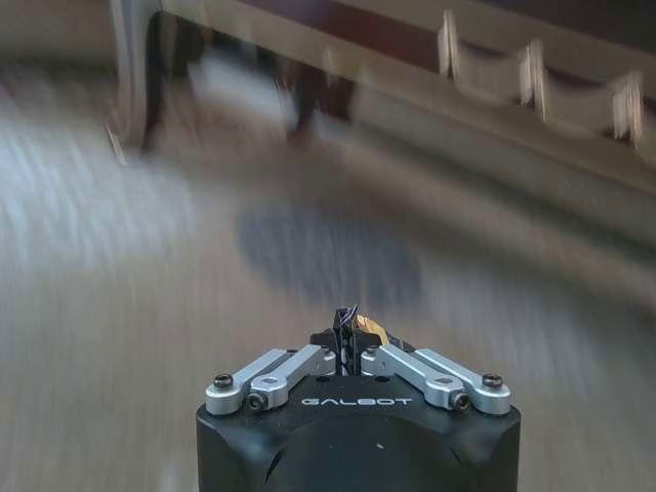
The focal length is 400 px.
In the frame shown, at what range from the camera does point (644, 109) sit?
431mm
